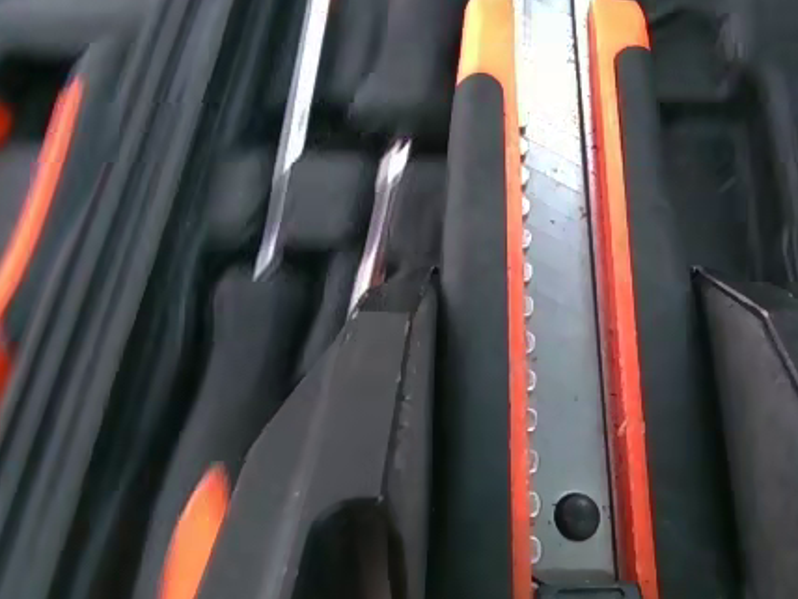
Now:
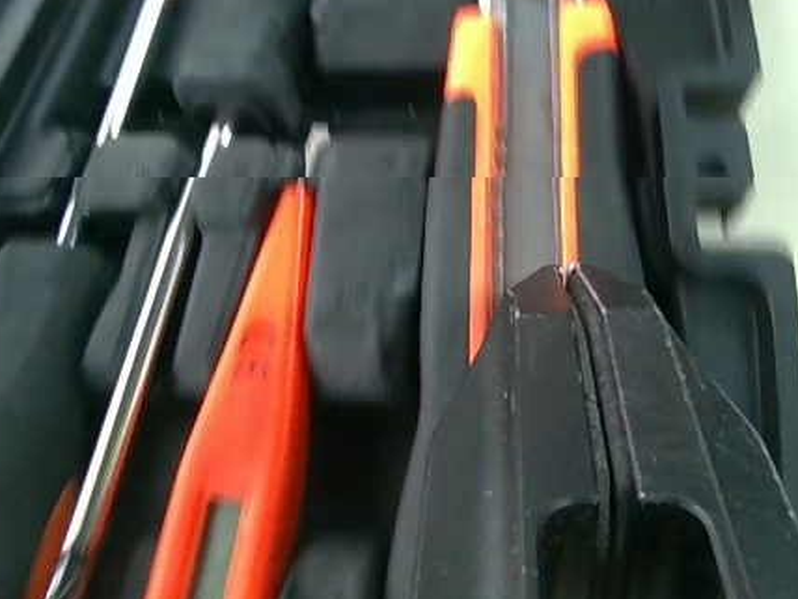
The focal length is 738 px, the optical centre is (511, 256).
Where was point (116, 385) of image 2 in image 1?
hidden
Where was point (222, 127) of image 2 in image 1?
[399, 152]
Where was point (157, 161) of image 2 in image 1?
[344, 191]
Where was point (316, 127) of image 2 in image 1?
hidden
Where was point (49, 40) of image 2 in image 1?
[228, 67]
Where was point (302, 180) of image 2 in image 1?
hidden
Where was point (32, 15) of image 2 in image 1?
[214, 46]
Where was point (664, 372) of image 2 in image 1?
on the gripper
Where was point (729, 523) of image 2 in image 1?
on the gripper
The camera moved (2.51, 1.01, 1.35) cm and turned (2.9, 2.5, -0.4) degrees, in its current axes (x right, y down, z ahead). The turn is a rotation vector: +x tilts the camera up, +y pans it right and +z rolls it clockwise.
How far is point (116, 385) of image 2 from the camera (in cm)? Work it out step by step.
Same point in image 1: hidden, so can't triangulate
Depth ≈ 11.3 cm
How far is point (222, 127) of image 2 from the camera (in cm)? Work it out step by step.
Same point in image 1: (399, 152)
Lens distortion: small
Corrected for the turn = (399, 152) rotated by (-2.9, -2.5, 0.4) degrees = (367, 188)
Shift in x = 367 - 222 = 145 px
Pixels from centre = 367 - 511 = -144 px
Depth = (focal length × move right - pixels from centre × move ahead) / shift = (738 × 2.51 - (-144) × 1.35) / 145 = (1852.38 - (-194.4)) / 145 = 2046.78 / 145 = 14.1 cm
